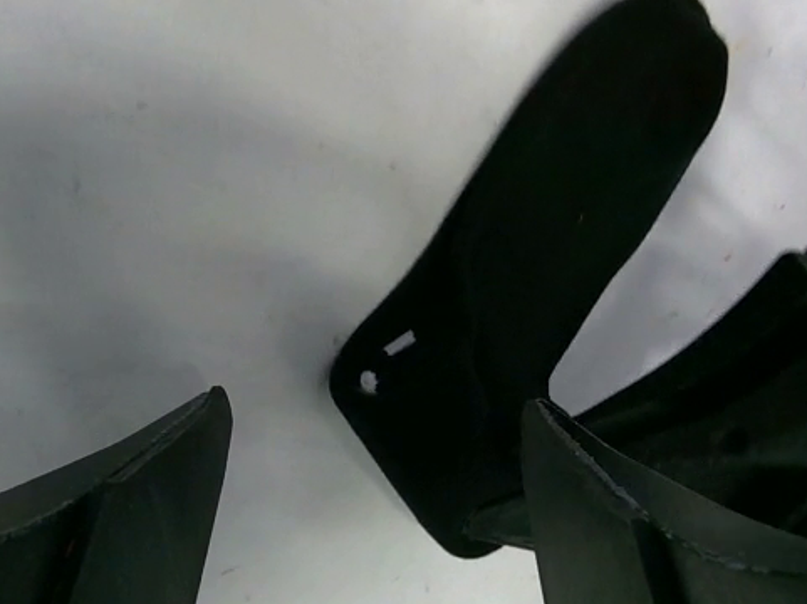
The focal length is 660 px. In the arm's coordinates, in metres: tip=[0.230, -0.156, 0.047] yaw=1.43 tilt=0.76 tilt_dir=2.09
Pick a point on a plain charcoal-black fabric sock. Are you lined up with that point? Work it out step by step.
Plain charcoal-black fabric sock: at (433, 378)
Where the gripper would land, going straight down: (289, 344)
Gap right in the image ≈ 0.047 m
Gap up in the image ≈ -0.023 m
Image right, in the arm's axes = (cos(yaw), sin(yaw)) = (cos(1.43), sin(1.43)) = (0.140, 0.990)
Image up, in the arm's axes = (-sin(yaw), cos(yaw)) = (-0.990, 0.140)
Move = gap right × image right + gap up × image up = 0.047 × (0.140, 0.990) + (-0.023) × (-0.990, 0.140) = (0.029, 0.043) m
New position = tip + move = (0.230, -0.156) + (0.029, 0.043) = (0.259, -0.113) m
Length of the move = √(0.029² + 0.043²) = 0.052 m
Lined up (within 0.02 m)? 0.052 ≥ 0.02, so no
